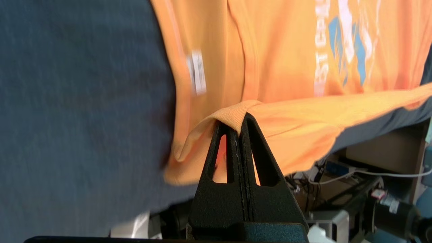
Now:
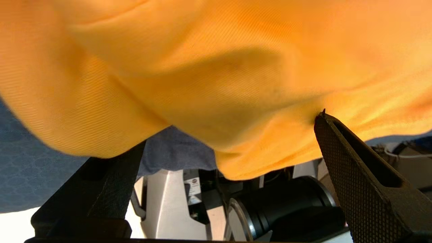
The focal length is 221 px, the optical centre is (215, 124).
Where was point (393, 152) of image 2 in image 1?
[314, 180]
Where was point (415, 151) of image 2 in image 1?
[328, 177]
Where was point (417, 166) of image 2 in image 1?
[333, 189]
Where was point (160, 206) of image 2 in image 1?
out of view
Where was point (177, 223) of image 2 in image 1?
out of view
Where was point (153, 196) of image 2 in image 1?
out of view
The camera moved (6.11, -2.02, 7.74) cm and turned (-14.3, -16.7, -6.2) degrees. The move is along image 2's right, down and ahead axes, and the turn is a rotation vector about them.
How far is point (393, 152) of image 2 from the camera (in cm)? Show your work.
Match in image 1: (314, 180)
Lens distortion: small
Without the rotation = (314, 180) rotated by (14.3, 16.7, 6.2) degrees = (394, 144)
Shift in y = 144 - 152 = -8 px, too small to triangulate
Estimated depth: about 103.4 cm
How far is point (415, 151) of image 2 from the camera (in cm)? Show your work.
Match in image 1: (328, 177)
Lens distortion: too large to triangulate
Estimated depth: about 101.1 cm
